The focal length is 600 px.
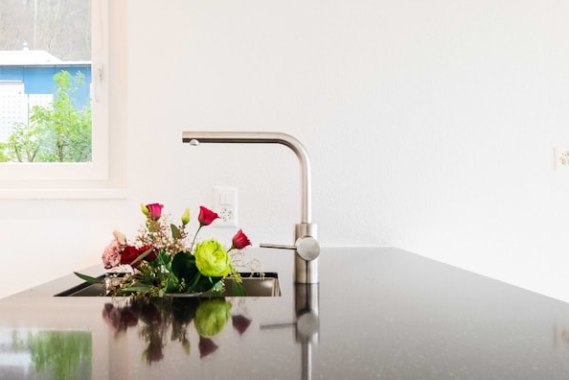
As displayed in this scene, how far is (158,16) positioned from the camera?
196cm

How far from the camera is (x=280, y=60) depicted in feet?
6.50

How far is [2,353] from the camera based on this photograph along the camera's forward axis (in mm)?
583

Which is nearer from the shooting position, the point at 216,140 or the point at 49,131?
the point at 216,140

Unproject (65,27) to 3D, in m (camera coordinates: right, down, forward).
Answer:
(-0.77, -0.57, 2.06)

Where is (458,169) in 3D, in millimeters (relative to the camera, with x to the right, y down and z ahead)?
(576, -67, 2025)

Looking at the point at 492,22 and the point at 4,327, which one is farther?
the point at 492,22

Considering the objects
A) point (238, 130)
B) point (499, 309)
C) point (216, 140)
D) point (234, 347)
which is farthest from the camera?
point (238, 130)

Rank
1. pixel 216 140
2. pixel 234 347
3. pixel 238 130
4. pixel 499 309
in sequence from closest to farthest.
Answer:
pixel 234 347 < pixel 499 309 < pixel 216 140 < pixel 238 130

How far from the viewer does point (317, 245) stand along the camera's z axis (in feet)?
3.74

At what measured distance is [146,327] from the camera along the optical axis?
749 mm

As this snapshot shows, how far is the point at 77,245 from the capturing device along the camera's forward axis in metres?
1.92

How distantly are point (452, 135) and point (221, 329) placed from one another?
1.48 meters

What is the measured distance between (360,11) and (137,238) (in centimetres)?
122

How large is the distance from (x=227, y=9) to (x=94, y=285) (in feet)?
3.63

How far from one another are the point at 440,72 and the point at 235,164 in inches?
29.4

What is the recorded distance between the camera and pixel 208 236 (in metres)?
1.94

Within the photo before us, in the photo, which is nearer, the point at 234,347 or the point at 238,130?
the point at 234,347

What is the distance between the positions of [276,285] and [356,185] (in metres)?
0.83

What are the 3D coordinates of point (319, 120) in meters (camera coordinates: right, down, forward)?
(0.11, -0.23, 1.98)

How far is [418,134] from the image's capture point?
2.02 m

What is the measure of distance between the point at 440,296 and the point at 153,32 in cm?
138

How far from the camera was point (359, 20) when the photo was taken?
2.01m
